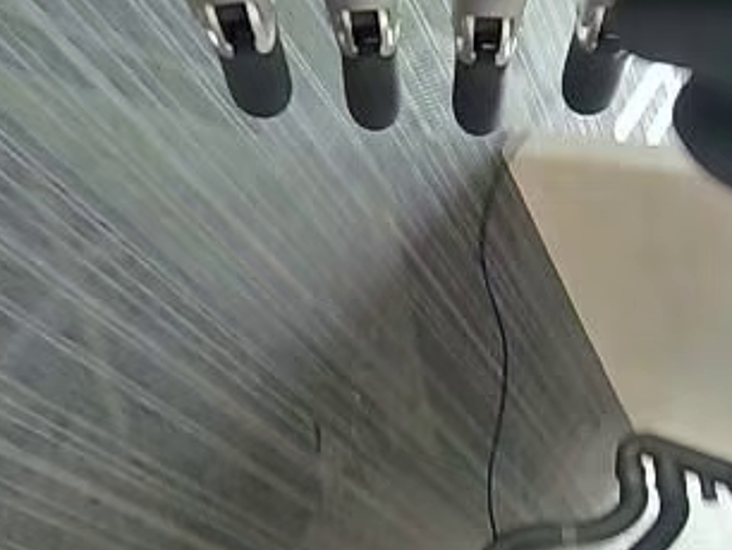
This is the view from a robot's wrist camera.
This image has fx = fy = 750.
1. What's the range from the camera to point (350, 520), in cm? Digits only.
115.8
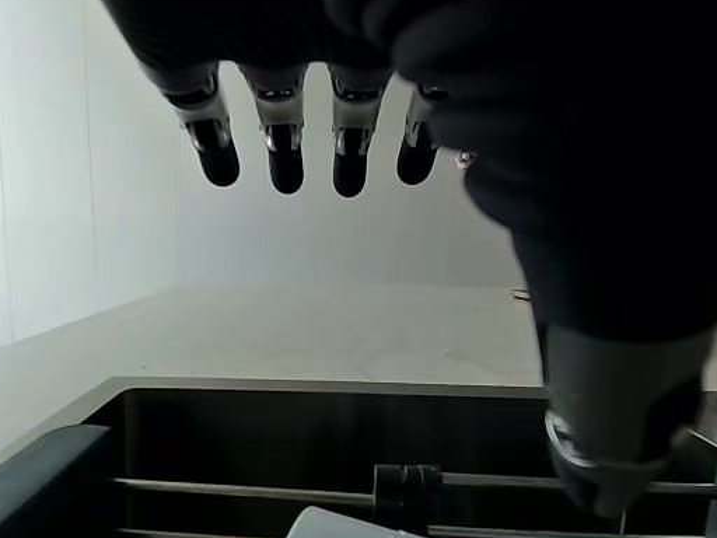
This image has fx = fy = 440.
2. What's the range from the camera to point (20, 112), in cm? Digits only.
113.9
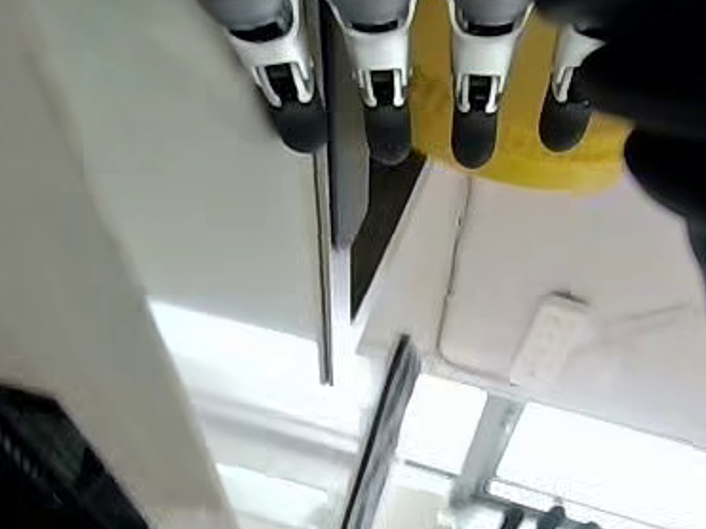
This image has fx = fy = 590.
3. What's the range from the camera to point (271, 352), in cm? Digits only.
20.9
